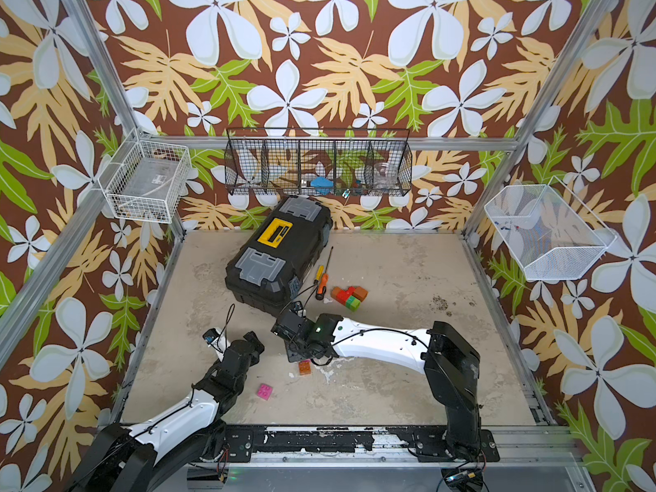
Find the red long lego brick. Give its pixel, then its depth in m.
(343, 295), 1.024 m
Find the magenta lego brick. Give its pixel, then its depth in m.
(264, 391), 0.825 m
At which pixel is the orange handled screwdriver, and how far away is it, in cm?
(323, 282), 105.7 cm
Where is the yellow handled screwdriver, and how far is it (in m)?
(320, 271), 1.092 m
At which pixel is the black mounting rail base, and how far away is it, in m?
(425, 445), 0.754 m
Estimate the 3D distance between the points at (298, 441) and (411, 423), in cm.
30.0
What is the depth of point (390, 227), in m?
1.260
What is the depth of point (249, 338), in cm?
82.0
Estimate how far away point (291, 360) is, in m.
0.748
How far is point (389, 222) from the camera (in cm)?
124.7
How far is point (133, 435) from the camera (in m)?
0.455
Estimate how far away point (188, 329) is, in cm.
96.3
